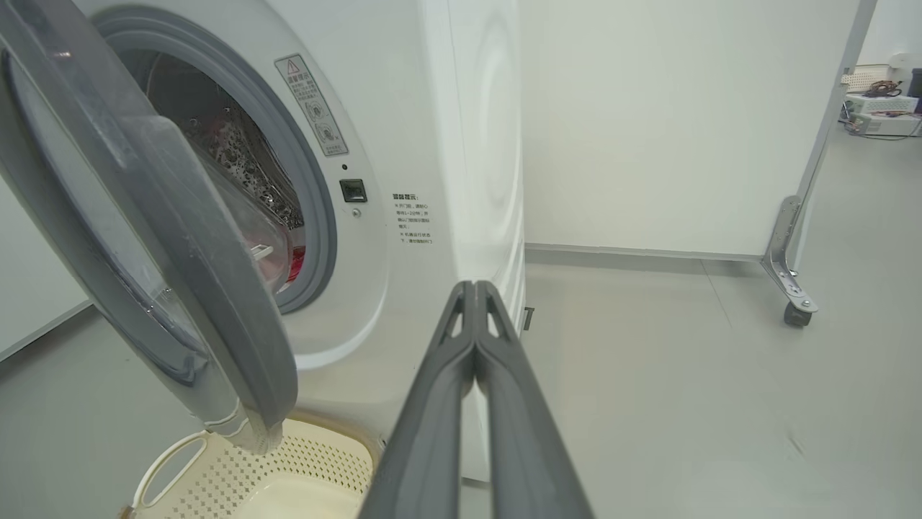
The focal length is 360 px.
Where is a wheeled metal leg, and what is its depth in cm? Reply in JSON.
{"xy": [802, 308], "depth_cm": 67.9}
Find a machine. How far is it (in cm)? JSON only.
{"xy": [177, 143], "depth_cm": 16.3}
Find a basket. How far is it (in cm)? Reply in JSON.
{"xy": [308, 480], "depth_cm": 54.0}
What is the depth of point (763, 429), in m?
0.538
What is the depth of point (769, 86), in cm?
62.2
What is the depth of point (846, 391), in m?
0.570
